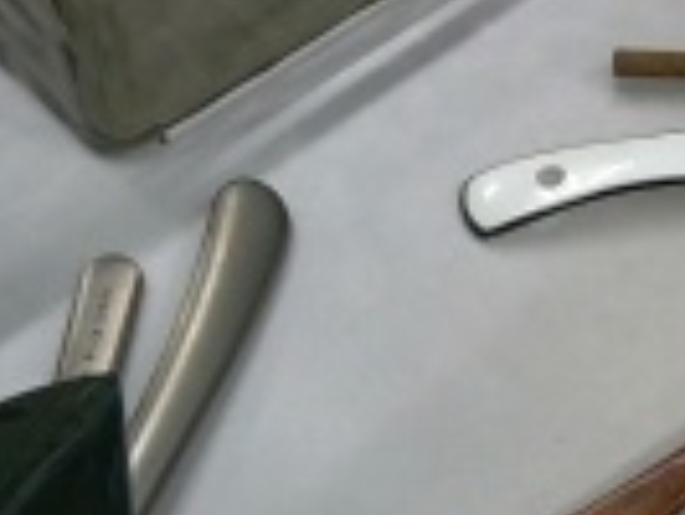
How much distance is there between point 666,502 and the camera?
21.4 centimetres

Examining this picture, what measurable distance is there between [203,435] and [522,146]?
106mm

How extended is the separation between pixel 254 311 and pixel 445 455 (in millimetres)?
51

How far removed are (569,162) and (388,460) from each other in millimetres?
82

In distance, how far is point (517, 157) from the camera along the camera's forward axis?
271 millimetres

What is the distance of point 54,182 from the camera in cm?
26.1

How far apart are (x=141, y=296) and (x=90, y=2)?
6.0cm

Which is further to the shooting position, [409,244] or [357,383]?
[409,244]

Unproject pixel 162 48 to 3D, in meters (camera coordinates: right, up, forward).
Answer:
(-0.037, 0.044, 0.249)

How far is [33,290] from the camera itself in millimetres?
245

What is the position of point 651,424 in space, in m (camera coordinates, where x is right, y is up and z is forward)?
(0.066, -0.036, 0.230)

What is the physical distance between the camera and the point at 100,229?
254 millimetres

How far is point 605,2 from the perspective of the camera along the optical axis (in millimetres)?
304

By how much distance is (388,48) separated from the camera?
11.40 inches

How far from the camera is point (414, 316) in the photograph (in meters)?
0.244

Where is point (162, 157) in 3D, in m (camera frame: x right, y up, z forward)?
(-0.040, 0.022, 0.267)

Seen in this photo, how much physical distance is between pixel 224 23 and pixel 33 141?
5.2 centimetres

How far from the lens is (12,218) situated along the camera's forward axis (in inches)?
10.04

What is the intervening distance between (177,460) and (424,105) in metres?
0.110
